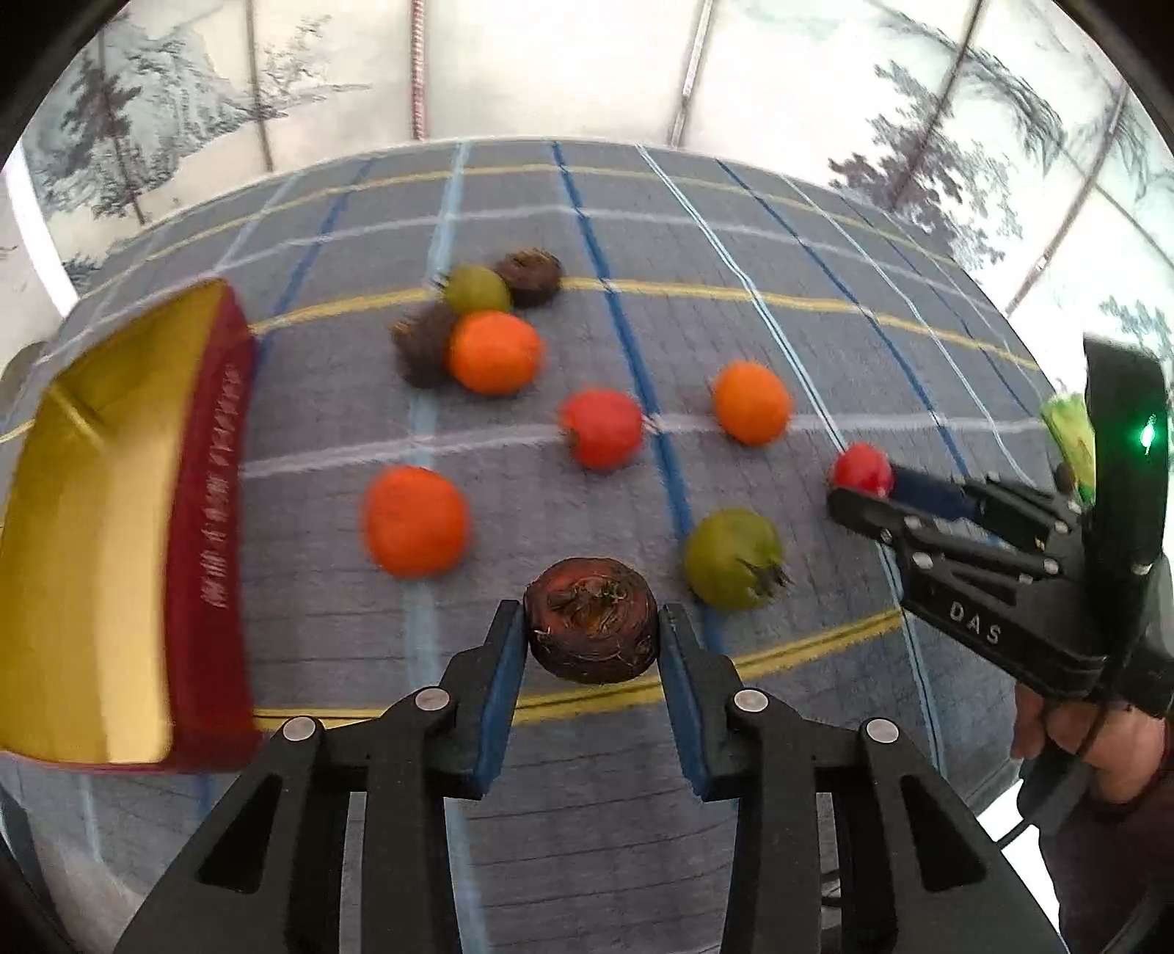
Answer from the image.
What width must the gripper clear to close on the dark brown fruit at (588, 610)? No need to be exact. Just about 3 centimetres.
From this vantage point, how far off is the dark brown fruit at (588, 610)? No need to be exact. 11 centimetres, roughly.
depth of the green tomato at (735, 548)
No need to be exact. 14 centimetres.
